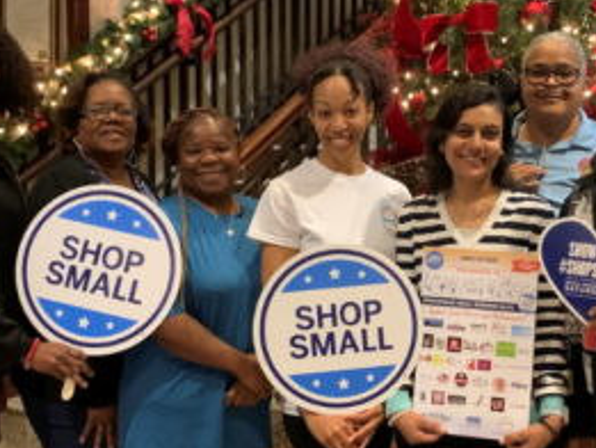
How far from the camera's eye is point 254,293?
2.18m

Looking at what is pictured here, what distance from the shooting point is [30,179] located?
16.8 ft

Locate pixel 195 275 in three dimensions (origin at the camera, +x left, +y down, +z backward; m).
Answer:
(0.23, 0.12, -2.15)

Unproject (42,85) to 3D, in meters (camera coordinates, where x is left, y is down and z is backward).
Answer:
(1.31, -0.71, -5.16)

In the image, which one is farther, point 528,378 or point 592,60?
point 592,60

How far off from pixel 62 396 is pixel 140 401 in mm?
165

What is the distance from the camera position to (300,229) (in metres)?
2.08

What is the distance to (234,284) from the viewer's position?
2149mm

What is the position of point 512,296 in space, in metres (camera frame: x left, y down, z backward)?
(-0.43, 0.14, -1.86)

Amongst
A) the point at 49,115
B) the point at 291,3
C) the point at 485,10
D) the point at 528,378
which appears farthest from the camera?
the point at 291,3

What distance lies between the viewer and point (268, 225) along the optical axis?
2103mm

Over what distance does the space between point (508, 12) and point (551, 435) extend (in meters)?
2.11

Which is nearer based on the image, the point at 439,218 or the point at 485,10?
the point at 439,218

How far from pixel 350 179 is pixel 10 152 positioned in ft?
10.9

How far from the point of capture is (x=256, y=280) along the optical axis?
2.19 m

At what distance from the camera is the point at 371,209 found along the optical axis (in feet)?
6.85

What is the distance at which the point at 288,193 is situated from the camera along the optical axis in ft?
6.87

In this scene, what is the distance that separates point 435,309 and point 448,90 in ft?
6.39

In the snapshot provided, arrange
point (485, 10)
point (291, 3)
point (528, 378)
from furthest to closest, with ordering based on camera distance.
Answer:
1. point (291, 3)
2. point (485, 10)
3. point (528, 378)

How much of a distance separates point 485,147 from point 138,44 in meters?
4.10

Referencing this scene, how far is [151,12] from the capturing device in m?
5.68

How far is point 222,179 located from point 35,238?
0.43m

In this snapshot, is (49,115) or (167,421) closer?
(167,421)
